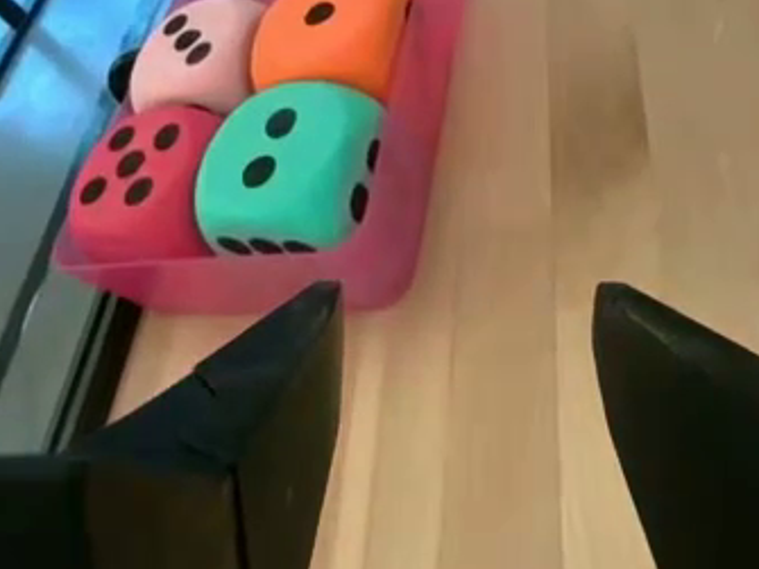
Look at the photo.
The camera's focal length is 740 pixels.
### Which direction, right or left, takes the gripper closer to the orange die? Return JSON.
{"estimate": "left"}

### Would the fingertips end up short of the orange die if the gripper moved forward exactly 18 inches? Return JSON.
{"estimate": false}

